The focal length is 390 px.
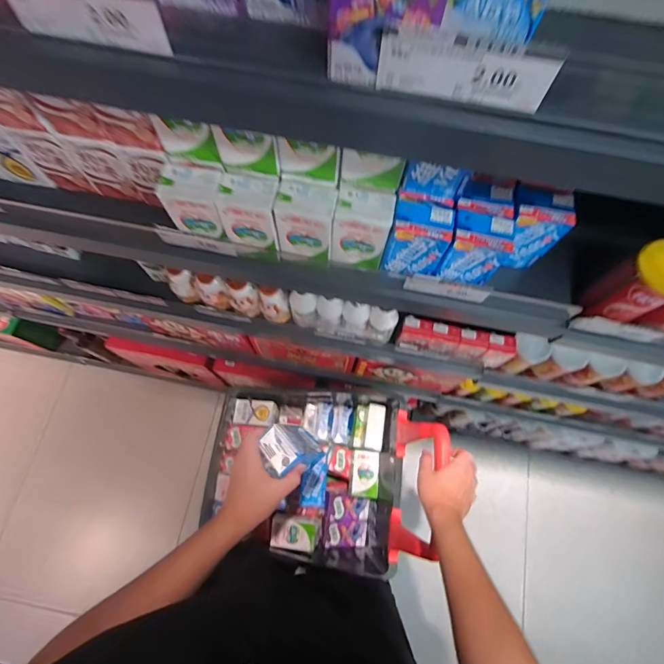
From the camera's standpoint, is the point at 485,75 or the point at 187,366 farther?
the point at 187,366

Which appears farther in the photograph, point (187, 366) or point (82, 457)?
point (82, 457)

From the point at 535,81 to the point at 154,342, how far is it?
1.143 m

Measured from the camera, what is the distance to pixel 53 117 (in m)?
0.438

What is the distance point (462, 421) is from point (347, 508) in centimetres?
50.1

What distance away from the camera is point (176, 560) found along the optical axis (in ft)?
1.558

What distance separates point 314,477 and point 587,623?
1.402 metres

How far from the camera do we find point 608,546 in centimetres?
160.9

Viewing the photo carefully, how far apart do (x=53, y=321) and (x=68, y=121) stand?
0.896 metres

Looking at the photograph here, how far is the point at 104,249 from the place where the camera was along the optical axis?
2.185ft

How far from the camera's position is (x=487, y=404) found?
3.594ft

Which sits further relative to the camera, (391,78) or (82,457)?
(82,457)

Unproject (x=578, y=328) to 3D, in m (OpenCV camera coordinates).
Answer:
(0.326, -0.005, 0.520)

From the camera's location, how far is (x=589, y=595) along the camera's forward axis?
1584mm

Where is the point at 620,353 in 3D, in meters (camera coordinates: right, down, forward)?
(0.479, 0.035, 0.653)

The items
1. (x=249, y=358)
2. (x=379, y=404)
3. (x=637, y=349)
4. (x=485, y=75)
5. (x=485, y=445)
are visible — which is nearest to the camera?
(x=485, y=75)

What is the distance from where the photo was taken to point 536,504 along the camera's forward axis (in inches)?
64.41

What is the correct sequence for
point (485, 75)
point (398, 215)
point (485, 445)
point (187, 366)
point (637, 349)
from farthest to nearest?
point (485, 445), point (187, 366), point (637, 349), point (398, 215), point (485, 75)

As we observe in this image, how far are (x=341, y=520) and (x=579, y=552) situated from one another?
1.235m

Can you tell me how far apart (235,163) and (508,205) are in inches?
11.93

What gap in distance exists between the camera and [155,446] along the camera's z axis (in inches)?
64.95

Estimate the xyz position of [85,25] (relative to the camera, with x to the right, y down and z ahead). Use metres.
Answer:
(-0.158, -0.197, 0.254)

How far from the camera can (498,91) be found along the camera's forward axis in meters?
0.243
